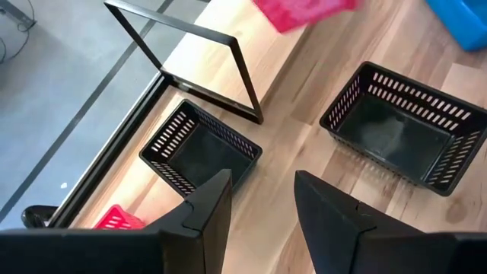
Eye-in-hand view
Q1. In a 1x2 grid whose cells are indexed by increasing x, which cell contains the black basket at (x=409, y=125), column 0 or column 1?
A1. Column 1

Q2. Would nudging the camera leftward bring the black basket at (x=409, y=125) closer to the middle of the view?
A2. No

Q3. Suppose a robot must pull the blue basket at (x=462, y=14), not push it, so it lines up with the image centre. Which side of the blue basket at (x=462, y=14) should the gripper hold, right or left?
A3. Left

